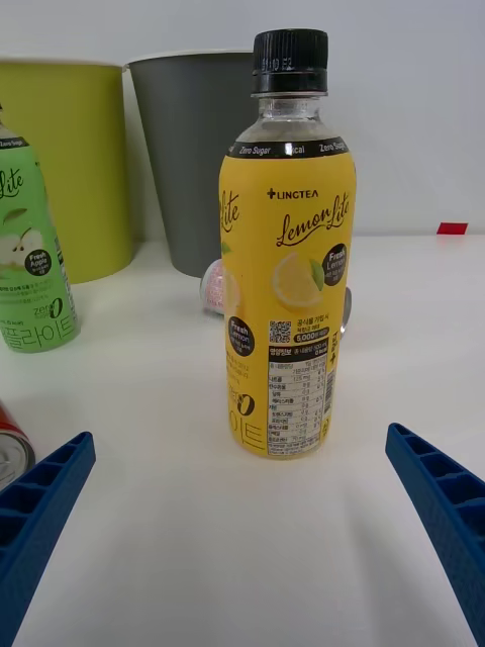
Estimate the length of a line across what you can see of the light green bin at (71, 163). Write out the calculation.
Real size ≈ 22.7 cm
Opposite edges: (57, 61), (79, 282)
Size in pixels = √((79 - 57)² + (282 - 61)²) = 222 px
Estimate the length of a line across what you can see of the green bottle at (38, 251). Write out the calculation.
Real size ≈ 15.5 cm
Opposite edges: (38, 162), (38, 352)
Size in pixels = 352 - 162 = 190 px
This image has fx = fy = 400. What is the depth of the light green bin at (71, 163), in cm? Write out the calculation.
Distance from the camera = focal length · real size / size in pixels = 400 · 22.7 / 222 = 40.9 cm
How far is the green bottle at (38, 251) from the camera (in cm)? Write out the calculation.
Distance from the camera = focal length · real size / size in pixels = 400 · 15.5 / 190 = 32.6 cm
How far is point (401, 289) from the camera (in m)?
0.44
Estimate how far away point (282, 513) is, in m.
0.20
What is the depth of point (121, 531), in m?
0.20
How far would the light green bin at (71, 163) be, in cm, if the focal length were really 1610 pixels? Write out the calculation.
Distance from the camera = focal length · real size / size in pixels = 1610 · 22.7 / 222 = 164.6 cm
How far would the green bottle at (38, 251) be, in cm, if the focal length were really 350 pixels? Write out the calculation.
Distance from the camera = focal length · real size / size in pixels = 350 · 15.5 / 190 = 28.6 cm
